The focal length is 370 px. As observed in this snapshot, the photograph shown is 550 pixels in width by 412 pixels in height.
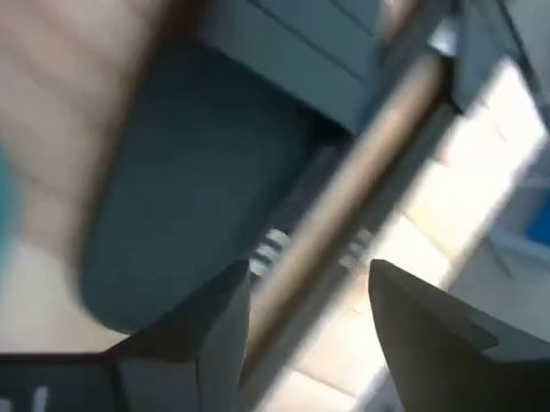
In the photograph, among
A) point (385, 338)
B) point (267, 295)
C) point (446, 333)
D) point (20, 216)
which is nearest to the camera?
point (446, 333)

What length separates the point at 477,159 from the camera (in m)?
0.28

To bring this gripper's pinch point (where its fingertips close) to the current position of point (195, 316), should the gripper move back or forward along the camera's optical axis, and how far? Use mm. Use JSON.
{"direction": "back", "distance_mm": 39}

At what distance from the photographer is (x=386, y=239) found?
10.02 inches

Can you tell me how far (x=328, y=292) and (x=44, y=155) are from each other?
17.4 centimetres

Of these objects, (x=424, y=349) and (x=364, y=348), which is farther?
(x=364, y=348)

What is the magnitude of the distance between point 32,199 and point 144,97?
66 mm

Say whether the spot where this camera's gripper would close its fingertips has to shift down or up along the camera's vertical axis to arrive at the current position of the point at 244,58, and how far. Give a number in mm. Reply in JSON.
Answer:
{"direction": "up", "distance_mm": 85}

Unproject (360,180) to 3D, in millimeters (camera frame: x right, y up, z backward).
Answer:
(53, 16, -231)

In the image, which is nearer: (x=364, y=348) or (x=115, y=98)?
(x=115, y=98)

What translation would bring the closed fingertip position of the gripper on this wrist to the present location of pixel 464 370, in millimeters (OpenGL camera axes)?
(20, -9, 47)

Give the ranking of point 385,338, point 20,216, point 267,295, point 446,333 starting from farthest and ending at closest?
point 267,295
point 20,216
point 385,338
point 446,333

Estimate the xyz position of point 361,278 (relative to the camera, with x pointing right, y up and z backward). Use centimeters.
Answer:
(5.9, -4.9, -25.1)

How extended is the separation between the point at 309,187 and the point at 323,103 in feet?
0.17

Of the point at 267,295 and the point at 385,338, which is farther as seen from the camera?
the point at 267,295

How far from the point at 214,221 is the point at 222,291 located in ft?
0.38

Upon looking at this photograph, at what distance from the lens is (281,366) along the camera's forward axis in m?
0.24

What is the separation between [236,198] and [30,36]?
0.365 feet

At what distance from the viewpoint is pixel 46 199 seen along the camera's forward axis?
0.535 feet

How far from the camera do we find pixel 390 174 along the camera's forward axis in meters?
0.24

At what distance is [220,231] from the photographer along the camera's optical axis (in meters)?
0.20

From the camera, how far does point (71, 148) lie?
16.3cm

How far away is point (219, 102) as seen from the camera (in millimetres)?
184

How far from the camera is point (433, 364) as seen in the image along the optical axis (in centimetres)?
7.1

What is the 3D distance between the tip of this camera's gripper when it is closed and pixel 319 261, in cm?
12.5

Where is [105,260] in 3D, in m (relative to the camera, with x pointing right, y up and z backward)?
(-0.081, -0.026, -0.179)

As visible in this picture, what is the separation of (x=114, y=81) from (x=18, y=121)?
0.135 feet
